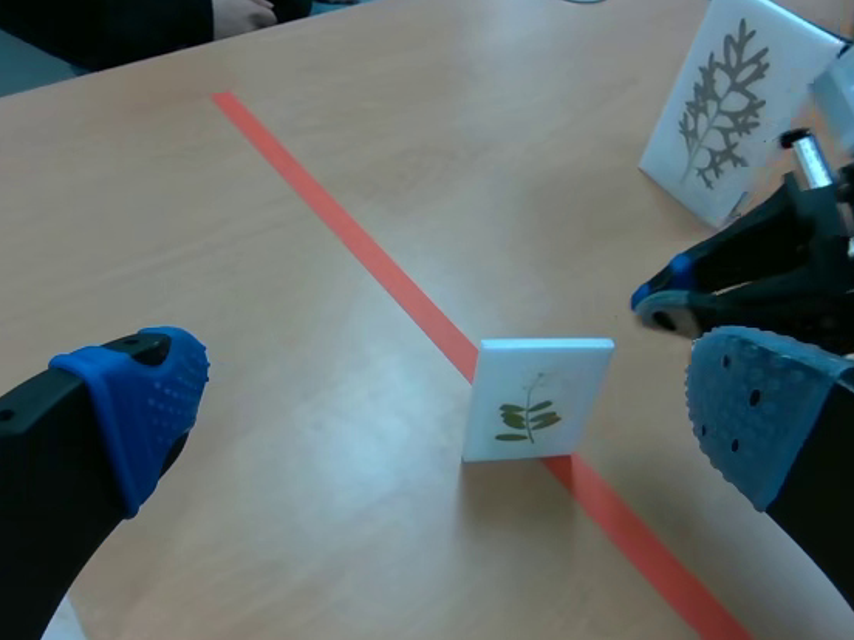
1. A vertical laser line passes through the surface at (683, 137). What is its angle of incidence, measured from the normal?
80 deg.
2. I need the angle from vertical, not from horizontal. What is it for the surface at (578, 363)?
12 deg.
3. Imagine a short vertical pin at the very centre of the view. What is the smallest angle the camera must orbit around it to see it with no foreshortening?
53 deg.
